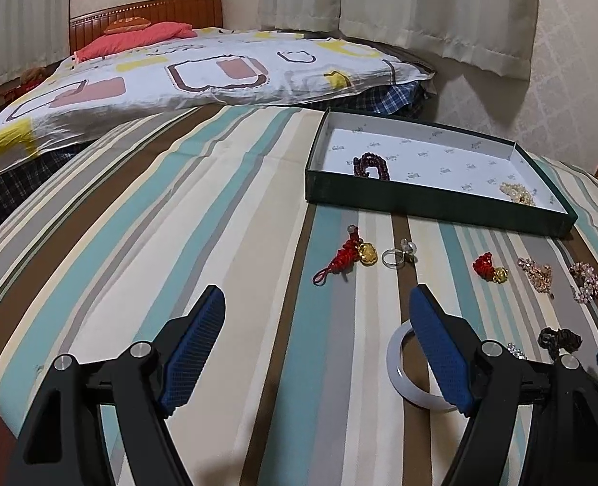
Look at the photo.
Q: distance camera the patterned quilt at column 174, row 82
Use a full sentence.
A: Looking through the camera, the patterned quilt at column 174, row 82 is about 57.8cm away.
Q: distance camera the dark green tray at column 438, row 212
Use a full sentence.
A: Looking through the camera, the dark green tray at column 438, row 212 is about 26.8cm away.
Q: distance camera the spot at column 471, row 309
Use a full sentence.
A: Looking through the camera, the spot at column 471, row 309 is about 19.6cm away.
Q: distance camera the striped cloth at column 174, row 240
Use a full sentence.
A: Looking through the camera, the striped cloth at column 174, row 240 is about 24.1cm away.
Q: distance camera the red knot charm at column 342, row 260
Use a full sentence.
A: Looking through the camera, the red knot charm at column 342, row 260 is about 22.1cm away.
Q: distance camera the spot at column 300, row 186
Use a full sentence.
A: Looking through the camera, the spot at column 300, row 186 is about 31.0cm away.
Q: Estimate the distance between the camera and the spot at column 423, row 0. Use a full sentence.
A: Along the camera's viewing axis, the spot at column 423, row 0 is 68.7cm out.
